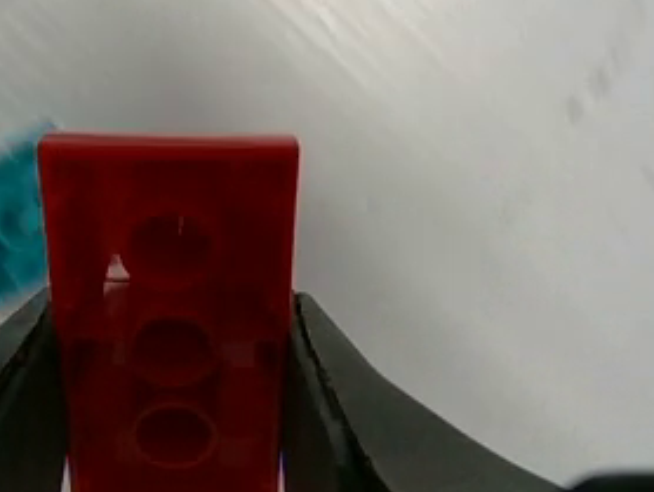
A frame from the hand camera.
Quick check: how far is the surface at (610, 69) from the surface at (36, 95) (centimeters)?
Around 14.7 cm

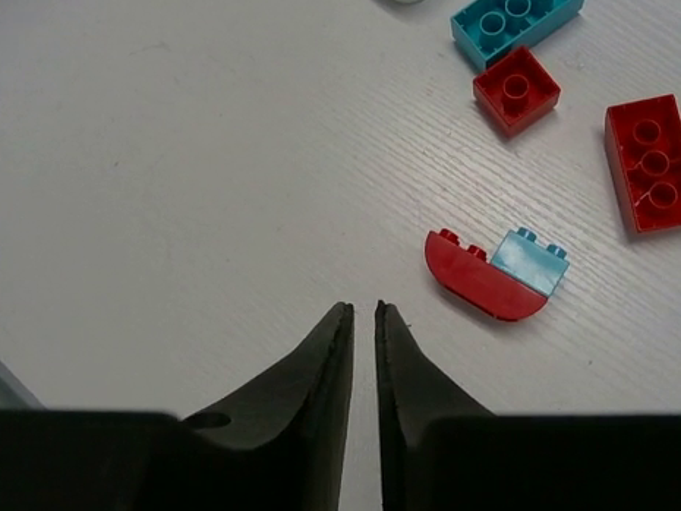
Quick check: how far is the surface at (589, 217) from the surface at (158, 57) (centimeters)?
Around 27.2 cm

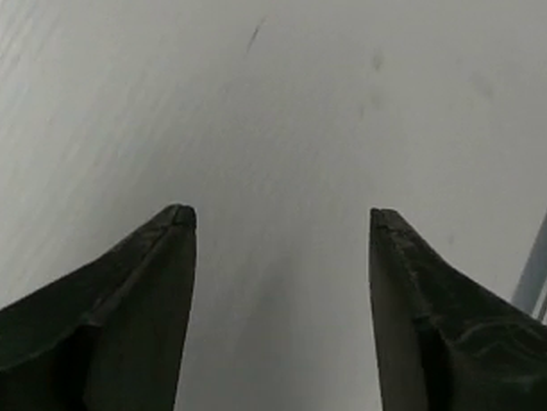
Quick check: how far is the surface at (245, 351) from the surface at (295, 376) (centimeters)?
Around 2.3 cm

